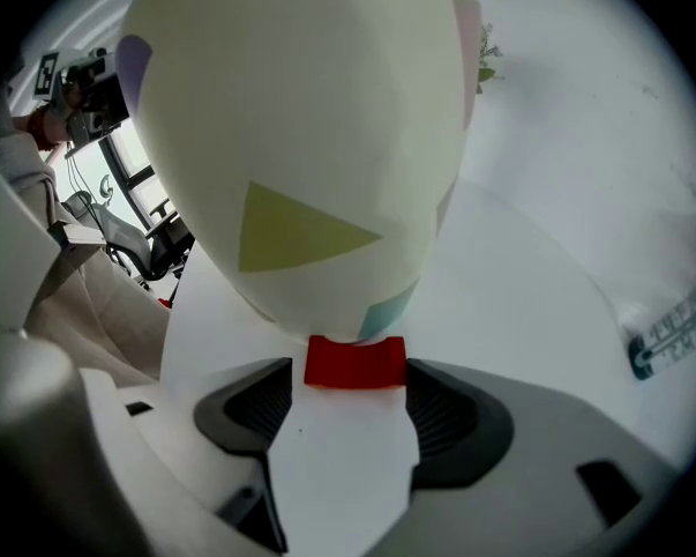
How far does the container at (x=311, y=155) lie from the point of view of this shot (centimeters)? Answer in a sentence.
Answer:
In camera coordinates, the container at (x=311, y=155) has a depth of 3.4 centimetres.
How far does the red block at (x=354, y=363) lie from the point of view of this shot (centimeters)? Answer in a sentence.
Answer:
In camera coordinates, the red block at (x=354, y=363) has a depth of 10.8 centimetres.
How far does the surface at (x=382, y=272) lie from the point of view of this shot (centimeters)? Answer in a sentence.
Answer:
In camera coordinates, the surface at (x=382, y=272) has a depth of 7.4 centimetres.
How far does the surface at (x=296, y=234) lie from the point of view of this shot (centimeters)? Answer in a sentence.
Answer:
In camera coordinates, the surface at (x=296, y=234) has a depth of 5.0 centimetres.
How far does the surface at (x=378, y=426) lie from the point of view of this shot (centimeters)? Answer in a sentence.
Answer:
In camera coordinates, the surface at (x=378, y=426) has a depth of 10.1 centimetres.
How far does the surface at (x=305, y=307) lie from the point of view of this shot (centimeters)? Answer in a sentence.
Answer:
In camera coordinates, the surface at (x=305, y=307) has a depth of 8.5 centimetres.
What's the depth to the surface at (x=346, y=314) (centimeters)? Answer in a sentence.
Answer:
The distance from the camera to the surface at (x=346, y=314) comes out to 9.3 centimetres.
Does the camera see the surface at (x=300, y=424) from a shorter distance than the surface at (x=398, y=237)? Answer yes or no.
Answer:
No
